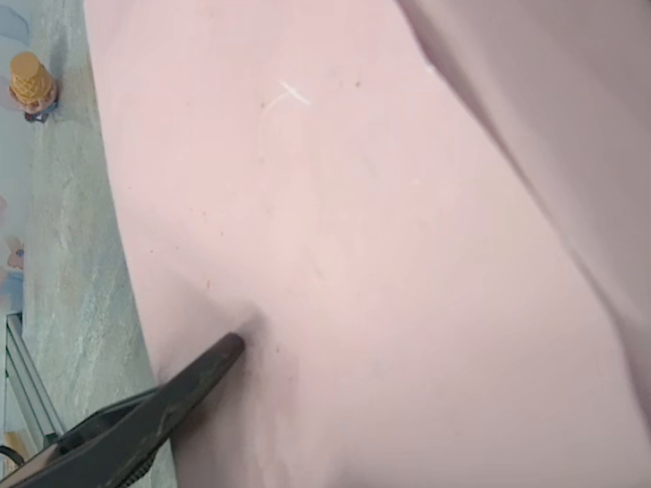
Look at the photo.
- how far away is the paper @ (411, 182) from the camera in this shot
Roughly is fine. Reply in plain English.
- Estimated at 0.09 m.
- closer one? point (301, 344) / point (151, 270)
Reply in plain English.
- Looks like point (301, 344).
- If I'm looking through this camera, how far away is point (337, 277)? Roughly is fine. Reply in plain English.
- Maybe 0.11 m.
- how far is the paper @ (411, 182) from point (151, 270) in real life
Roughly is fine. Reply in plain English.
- I'd say 0.11 m.
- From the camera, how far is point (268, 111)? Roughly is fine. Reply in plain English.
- It's roughly 0.12 m from the lens.
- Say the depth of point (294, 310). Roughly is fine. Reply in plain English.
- Estimated at 0.12 m.
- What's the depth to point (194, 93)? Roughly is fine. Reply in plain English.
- 0.15 m from the camera.
